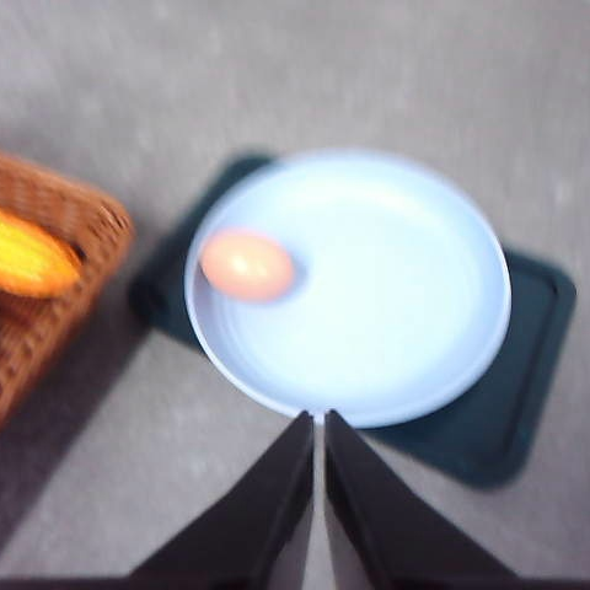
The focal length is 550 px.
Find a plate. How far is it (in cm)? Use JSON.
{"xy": [389, 322], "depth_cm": 35.5}
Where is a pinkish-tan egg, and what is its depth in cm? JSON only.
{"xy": [245, 264], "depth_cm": 33.9}
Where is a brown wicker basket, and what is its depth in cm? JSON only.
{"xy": [4, 374], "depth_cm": 27.7}
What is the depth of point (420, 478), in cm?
31.1
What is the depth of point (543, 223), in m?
0.41
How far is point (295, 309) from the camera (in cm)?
36.0
